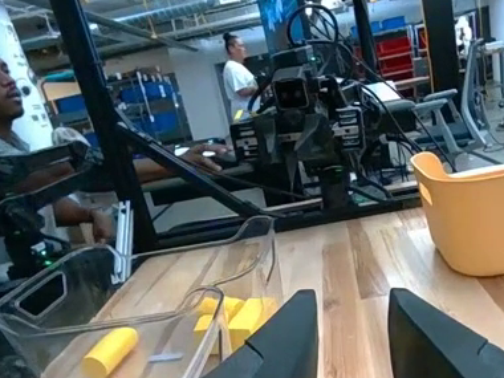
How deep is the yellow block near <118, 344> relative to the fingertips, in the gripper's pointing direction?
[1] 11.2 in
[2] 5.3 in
1
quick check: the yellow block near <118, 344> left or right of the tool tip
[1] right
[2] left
2
